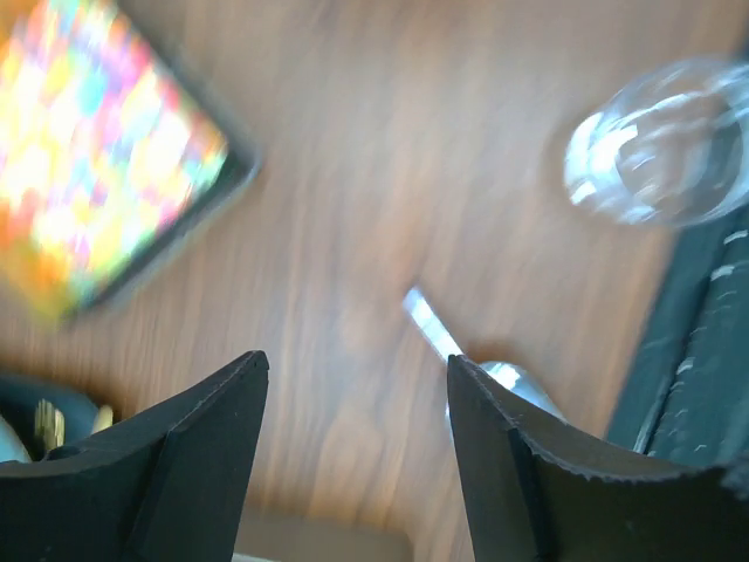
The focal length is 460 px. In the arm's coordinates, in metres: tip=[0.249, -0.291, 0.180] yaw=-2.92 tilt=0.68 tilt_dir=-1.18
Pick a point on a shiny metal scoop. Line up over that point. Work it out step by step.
Shiny metal scoop: at (513, 377)
Where the gripper would land: (398, 280)
Error right in the image ~ 0.075 m
Error up in the image ~ -0.055 m
Image right, in the arm's axes = (cos(yaw), sin(yaw)) = (cos(-2.92), sin(-2.92)) = (-0.976, -0.220)
Image up, in the arm's axes = (-sin(yaw), cos(yaw)) = (0.220, -0.976)
Move = error right * image right + error up * image up = 0.075 * (-0.976, -0.220) + (-0.055) * (0.220, -0.976) = (-0.085, 0.037) m
Target = tip + move = (0.249, -0.291) + (-0.085, 0.037) = (0.164, -0.254) m
Length of the move = sqrt((-0.085)**2 + 0.037**2) = 0.093 m
Lined up already (within 0.02 m)? 0.093 >= 0.02, so no
